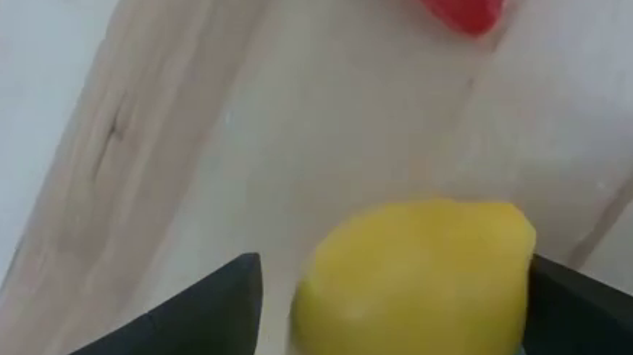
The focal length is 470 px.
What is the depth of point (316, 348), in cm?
8.8
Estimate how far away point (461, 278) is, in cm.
8.7
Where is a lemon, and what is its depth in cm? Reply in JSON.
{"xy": [410, 309], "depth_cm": 8.4}
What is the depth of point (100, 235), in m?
0.132
